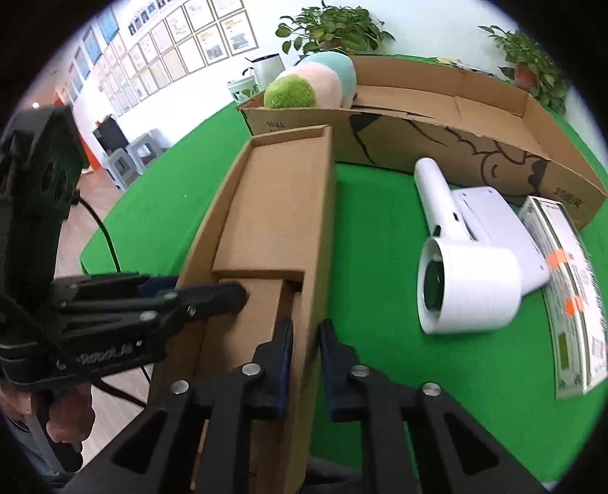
Compute the norm of the vector from pixel (456,136) to pixel (306,426). Measure in mm. Tell me briefly.
Pixel (456,136) and pixel (306,426) are 235 mm apart.
Report the depth value at pixel (277,114). Measure in mm. Tell me briefly.
Pixel (277,114) appears at a camera distance of 208 mm.
Tell me if pixel (377,124) is beyond 80 mm from the camera. Write 1 for yes and 0 for no.
1
Depth of pixel (306,426) from the viewer (mm)? Tell me briefly.
The distance between the lens and pixel (306,426) is 98 mm.
From where the camera sits, does pixel (333,122) lie nearer than pixel (238,436)? Write 1 for yes and 0 for no.
0
What's the distance to pixel (376,333) from the camera position (mm)? Tell me briefly.
Pixel (376,333) appears at a camera distance of 136 mm.
Camera distance of pixel (456,136) (mm)? Tell me briefly.
The distance from the camera to pixel (456,136) is 145 mm.
